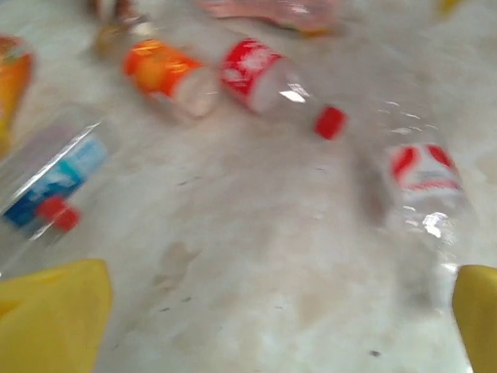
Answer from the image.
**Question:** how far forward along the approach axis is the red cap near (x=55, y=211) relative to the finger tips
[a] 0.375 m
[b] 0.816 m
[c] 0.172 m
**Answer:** c

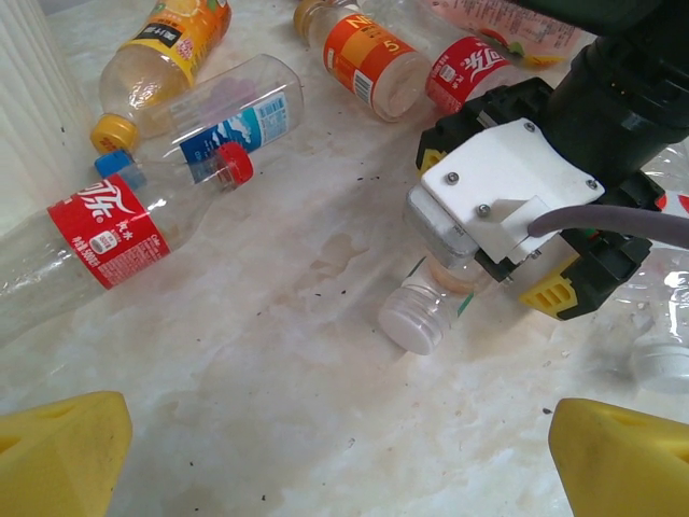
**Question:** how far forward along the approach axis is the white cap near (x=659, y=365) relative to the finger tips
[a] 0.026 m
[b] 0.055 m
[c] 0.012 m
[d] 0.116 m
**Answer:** d

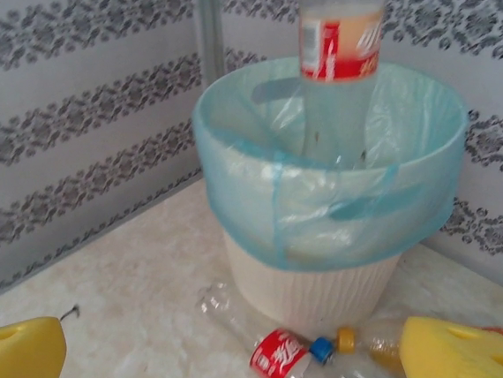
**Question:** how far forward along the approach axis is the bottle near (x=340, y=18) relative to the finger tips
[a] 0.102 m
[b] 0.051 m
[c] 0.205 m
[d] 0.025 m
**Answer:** c

